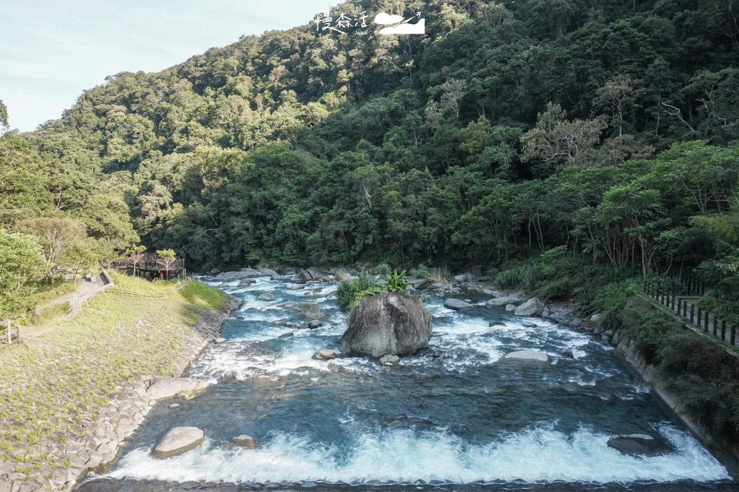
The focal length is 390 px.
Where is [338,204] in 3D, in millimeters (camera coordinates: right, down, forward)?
(-3693, -4942, 47406)

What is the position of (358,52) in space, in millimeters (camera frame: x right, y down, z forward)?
(-2187, -38894, 79438)

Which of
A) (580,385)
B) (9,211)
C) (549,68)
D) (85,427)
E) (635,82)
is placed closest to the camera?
(85,427)

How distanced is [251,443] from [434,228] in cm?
2876

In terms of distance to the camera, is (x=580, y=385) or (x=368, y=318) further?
(x=368, y=318)

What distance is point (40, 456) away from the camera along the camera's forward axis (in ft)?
33.4

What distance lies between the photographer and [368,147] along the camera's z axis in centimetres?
5541

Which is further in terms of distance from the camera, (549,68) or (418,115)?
(418,115)

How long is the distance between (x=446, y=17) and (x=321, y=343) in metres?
65.8

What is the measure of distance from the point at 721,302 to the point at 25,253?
81.3ft

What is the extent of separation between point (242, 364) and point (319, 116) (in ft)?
193

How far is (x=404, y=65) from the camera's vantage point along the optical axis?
74438 millimetres

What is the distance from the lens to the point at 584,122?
31.5 metres

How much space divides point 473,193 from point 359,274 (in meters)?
15.0

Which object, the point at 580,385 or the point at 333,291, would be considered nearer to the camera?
the point at 580,385

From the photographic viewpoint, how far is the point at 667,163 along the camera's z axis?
64.0 ft

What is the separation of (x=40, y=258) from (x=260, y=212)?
1518 inches

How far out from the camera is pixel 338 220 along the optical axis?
46469 millimetres

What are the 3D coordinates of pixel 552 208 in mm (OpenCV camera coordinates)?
(13149, -2719, 28312)

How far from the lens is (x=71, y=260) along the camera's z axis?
2262 cm

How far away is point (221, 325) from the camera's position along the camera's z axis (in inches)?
966

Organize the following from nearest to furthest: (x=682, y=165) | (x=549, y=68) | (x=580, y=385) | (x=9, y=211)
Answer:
(x=580, y=385)
(x=682, y=165)
(x=9, y=211)
(x=549, y=68)

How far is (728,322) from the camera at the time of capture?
12.8m
